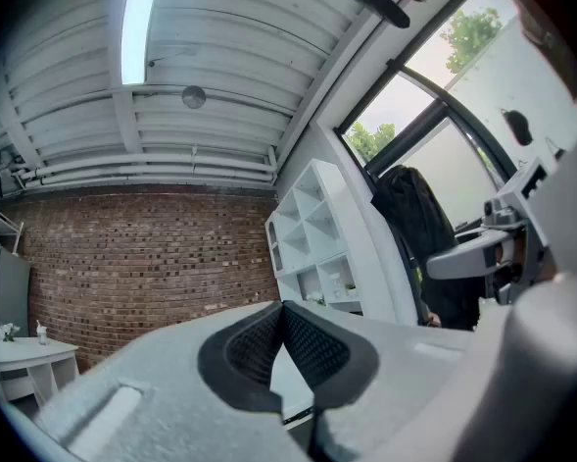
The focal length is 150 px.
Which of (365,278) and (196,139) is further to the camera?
(196,139)

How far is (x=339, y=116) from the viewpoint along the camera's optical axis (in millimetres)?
1327

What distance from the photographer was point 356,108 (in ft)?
4.07

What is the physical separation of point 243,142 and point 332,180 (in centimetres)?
142.7

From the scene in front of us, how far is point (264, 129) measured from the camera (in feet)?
5.28

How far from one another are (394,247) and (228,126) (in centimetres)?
203.6

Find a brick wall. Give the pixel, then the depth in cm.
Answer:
(149, 268), 106.4 cm

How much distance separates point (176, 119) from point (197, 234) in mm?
1301

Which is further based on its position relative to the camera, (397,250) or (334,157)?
(334,157)

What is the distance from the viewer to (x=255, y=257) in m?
1.63

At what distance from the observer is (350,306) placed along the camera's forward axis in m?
0.87

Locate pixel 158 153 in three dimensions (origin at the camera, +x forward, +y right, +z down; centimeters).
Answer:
(134.2, -161.5, -97.2)

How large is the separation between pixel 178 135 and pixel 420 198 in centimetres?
214.6

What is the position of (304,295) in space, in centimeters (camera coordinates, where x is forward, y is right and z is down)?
(153.6, 17.4, 70.9)

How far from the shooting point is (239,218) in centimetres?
173.9

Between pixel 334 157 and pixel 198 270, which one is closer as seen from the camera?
pixel 334 157

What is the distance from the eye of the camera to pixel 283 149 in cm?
174.9

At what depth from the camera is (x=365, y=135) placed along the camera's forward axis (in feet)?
4.10
